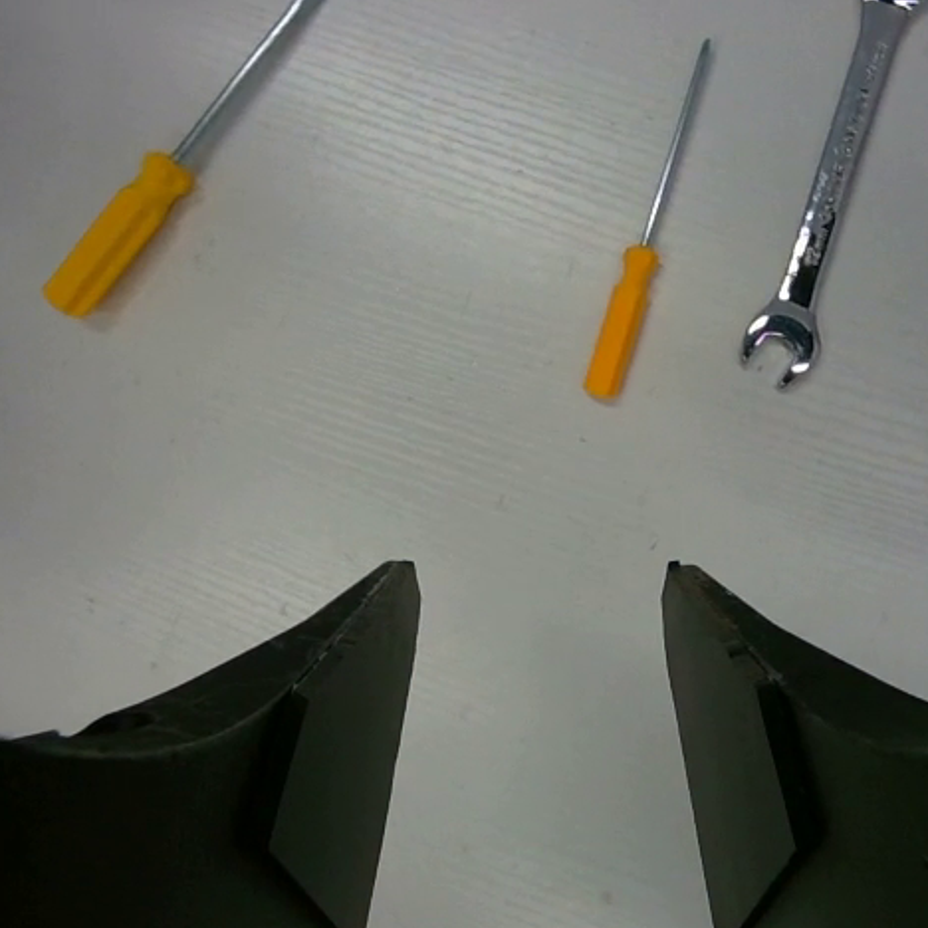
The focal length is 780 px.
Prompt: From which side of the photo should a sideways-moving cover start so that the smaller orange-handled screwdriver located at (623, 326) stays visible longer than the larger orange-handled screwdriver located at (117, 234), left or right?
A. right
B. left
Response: B

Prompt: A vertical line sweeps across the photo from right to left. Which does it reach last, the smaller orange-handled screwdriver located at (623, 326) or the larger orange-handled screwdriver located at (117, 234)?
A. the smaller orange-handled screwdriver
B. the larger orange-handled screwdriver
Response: B

